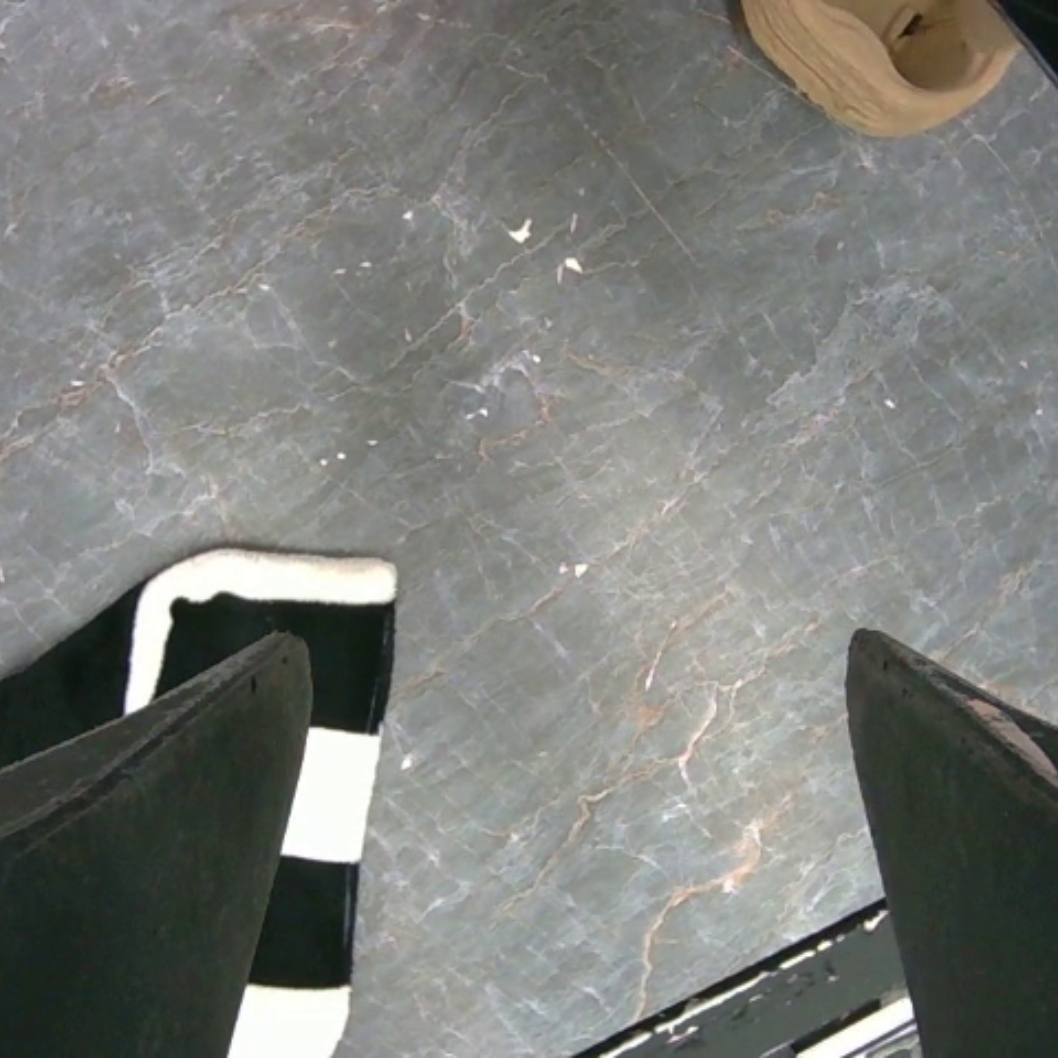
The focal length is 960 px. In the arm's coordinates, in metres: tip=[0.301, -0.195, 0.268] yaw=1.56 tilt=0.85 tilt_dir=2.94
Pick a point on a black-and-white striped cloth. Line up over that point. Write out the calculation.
Black-and-white striped cloth: pixel (236, 596)
Spot straight below the gripper: (453, 543)
Gap right in the image ≈ -0.085 m
Gap up in the image ≈ -0.018 m
Image right, in the arm's axes = (cos(yaw), sin(yaw)) = (cos(1.56), sin(1.56)) = (0.011, 1.000)
Image up, in the arm's axes = (-sin(yaw), cos(yaw)) = (-1.000, 0.011)
Move = gap right × image right + gap up × image up = -0.085 × (0.011, 1.000) + (-0.018) × (-1.000, 0.011) = (0.017, -0.085) m
Goal = tip + move = (0.301, -0.195) + (0.017, -0.085) = (0.318, -0.280) m
Length of the move = √(0.017² + (-0.085)²) = 0.087 m
Lined up already (within 0.02 m)? 0.087 ≥ 0.02, so no
